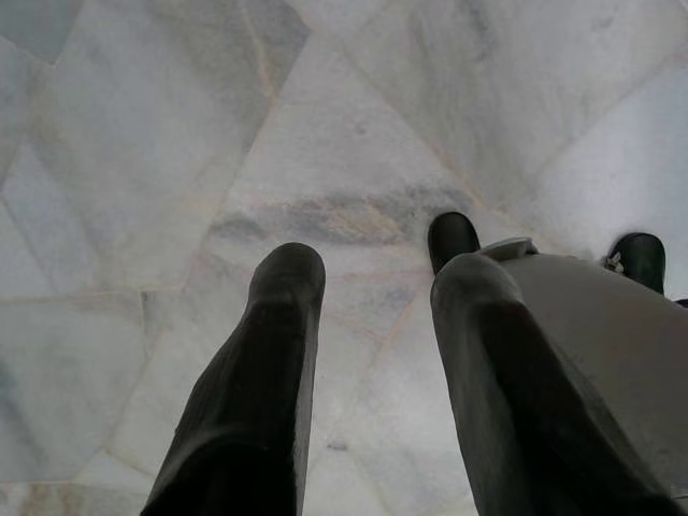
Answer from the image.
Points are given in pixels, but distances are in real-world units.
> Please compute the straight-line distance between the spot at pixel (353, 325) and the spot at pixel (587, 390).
59.5 cm or so.
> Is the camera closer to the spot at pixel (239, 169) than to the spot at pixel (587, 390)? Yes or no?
no
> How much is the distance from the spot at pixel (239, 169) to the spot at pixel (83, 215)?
About 26.3 cm apart.
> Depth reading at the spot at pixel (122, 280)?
68.7 cm, roughly.
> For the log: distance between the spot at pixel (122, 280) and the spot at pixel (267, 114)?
~34.3 cm
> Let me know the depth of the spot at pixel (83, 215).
67.9 cm from the camera.
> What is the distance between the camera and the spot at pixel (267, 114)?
Roughly 62.7 cm from the viewpoint.
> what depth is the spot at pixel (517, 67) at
I'd say 59.1 cm.
